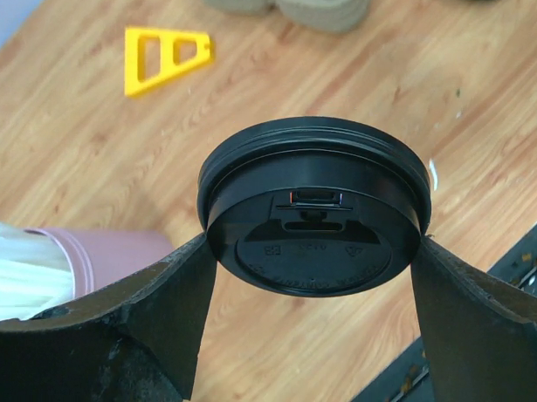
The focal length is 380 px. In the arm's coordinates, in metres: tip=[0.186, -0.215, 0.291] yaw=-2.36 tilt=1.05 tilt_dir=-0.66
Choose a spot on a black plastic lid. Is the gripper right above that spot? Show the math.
Black plastic lid: pixel (313, 201)
Spot straight below the gripper: (314, 240)
Gap right in the picture: about 0.008 m
Gap up in the picture: about 0.011 m
Picture right, in the arm's axes = (cos(yaw), sin(yaw)) = (cos(-2.36), sin(-2.36)) = (-0.710, -0.704)
Picture up, in the arm's axes = (-sin(yaw), cos(yaw)) = (0.704, -0.710)
Move = gap right * picture right + gap up * picture up = 0.008 * (-0.710, -0.704) + 0.011 * (0.704, -0.710) = (0.002, -0.013) m
New position = tip + move = (0.186, -0.215) + (0.002, -0.013) = (0.188, -0.228) m
Length of the move = sqrt(0.002^2 + (-0.013)^2) = 0.013 m
Lined up (within 0.02 m)? 0.013 < 0.02, so yes
